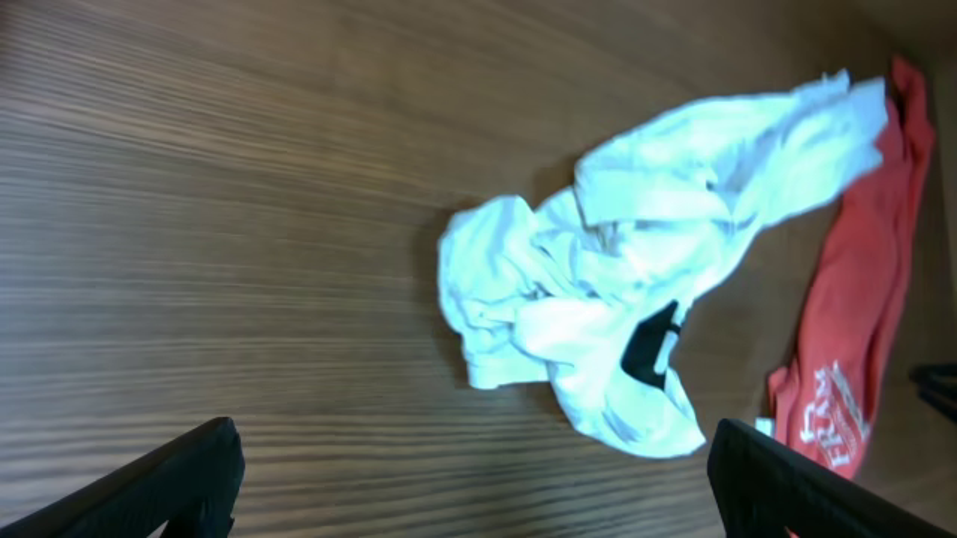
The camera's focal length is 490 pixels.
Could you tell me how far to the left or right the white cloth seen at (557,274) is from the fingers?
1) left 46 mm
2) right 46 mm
2)
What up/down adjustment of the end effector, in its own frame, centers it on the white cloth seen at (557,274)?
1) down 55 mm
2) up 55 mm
1)
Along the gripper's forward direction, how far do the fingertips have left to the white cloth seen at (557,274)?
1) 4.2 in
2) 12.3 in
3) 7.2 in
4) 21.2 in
3)
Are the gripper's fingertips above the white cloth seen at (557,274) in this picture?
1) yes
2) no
2)
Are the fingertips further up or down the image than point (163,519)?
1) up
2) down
1)
